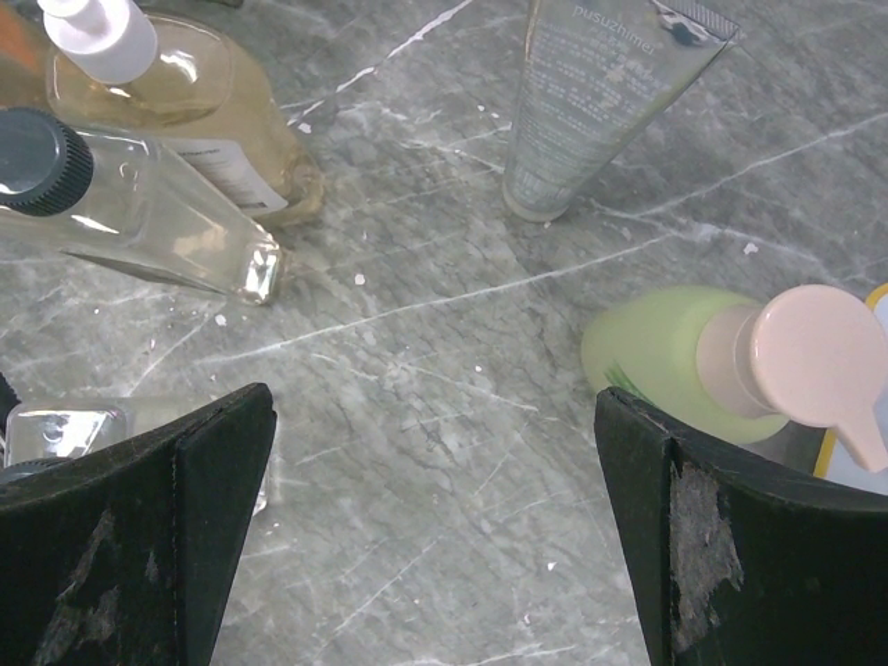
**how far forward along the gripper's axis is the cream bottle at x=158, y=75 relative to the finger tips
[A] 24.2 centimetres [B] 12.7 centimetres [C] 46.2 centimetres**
B

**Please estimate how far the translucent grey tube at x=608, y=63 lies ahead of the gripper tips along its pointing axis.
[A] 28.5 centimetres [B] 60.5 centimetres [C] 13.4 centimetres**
C

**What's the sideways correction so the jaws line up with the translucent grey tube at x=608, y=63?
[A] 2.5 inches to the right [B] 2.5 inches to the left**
A

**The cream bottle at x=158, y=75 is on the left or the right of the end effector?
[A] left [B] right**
A

